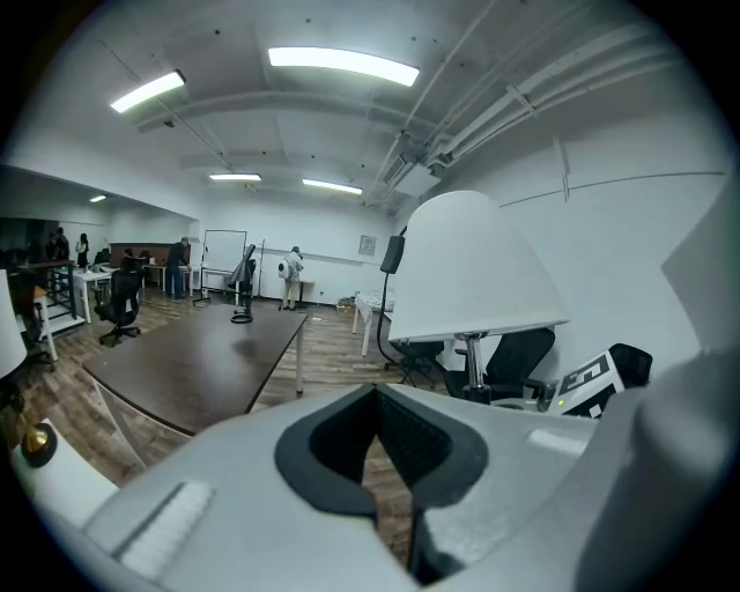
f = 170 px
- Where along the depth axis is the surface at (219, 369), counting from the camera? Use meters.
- Relative to the camera, the surface at (219, 369) sits at a depth of 0.49 meters.
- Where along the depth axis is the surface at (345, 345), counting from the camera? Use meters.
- Relative to the camera, the surface at (345, 345) sits at a depth of 2.60 meters.
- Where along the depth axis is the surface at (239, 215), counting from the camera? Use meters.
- Relative to the camera, the surface at (239, 215) sits at a depth of 3.58 meters.
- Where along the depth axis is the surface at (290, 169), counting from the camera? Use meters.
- Relative to the camera, the surface at (290, 169) sits at a depth of 3.02 meters.
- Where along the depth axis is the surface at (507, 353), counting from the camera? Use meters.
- Relative to the camera, the surface at (507, 353) sits at a depth of 1.20 meters.
